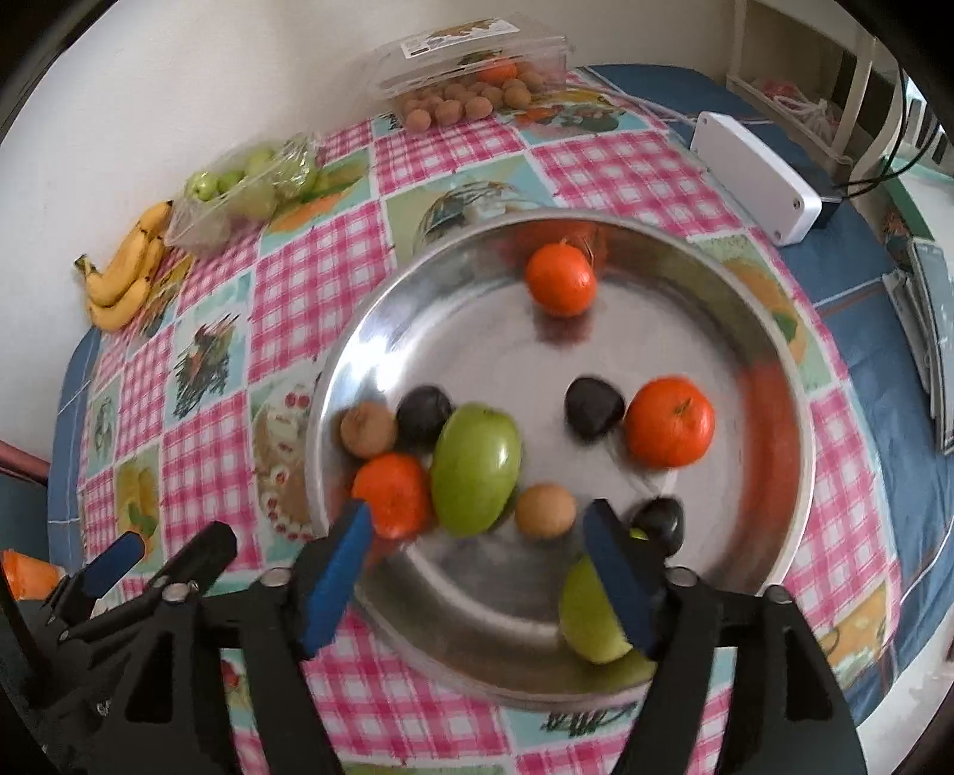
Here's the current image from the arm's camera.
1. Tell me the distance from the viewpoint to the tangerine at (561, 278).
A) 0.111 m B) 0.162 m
B
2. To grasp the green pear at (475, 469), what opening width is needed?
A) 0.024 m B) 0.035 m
B
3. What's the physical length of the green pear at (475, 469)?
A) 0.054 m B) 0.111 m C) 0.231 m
A
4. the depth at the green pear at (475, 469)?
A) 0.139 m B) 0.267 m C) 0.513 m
A
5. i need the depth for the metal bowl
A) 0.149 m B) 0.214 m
A
